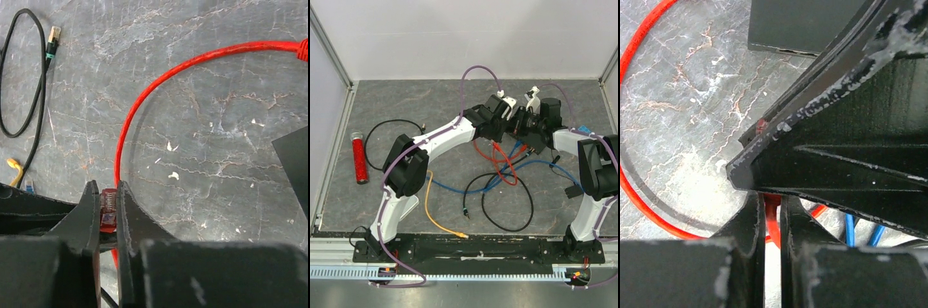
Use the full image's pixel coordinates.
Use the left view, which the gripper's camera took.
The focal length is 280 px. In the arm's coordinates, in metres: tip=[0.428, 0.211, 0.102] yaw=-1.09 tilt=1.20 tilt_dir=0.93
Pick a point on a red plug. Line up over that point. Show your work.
Red plug: at (107, 208)
Going straight down, the gripper lands at: (110, 186)
Offset right in the image: about 0.035 m
Offset up in the image: about -0.008 m
Image right, in the arm's axes = (cos(yaw), sin(yaw)) = (cos(-1.09), sin(-1.09)) = (0.462, -0.887)
Image up, in the arm's axes = (-sin(yaw), cos(yaw)) = (0.887, 0.462)
Move = offset right * image right + offset up * image up = 0.035 * (0.462, -0.887) + (-0.008) * (0.887, 0.462) = (0.009, -0.035) m
Goal = tip + move = (0.428, 0.211) + (0.009, -0.035) = (0.437, 0.176) m
Distance to move = sqrt(0.009^2 + (-0.035)^2) = 0.036 m
Already lined up (within 0.02 m)? 0.036 >= 0.02, so no
